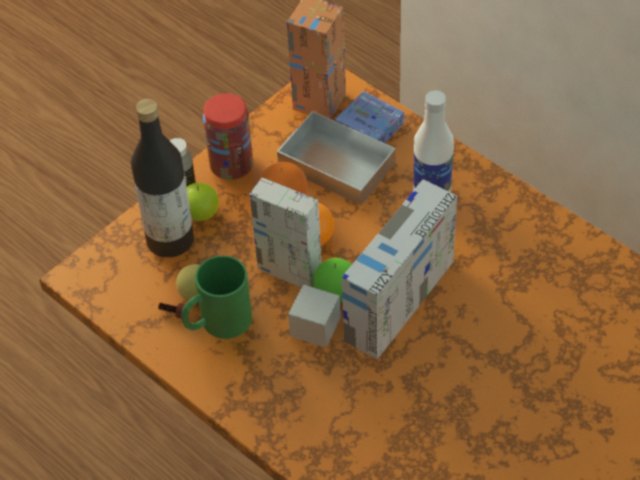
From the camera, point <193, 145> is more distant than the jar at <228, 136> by 4.6 ft.
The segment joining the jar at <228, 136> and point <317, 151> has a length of 0.6 ft.
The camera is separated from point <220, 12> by 13.3 ft.
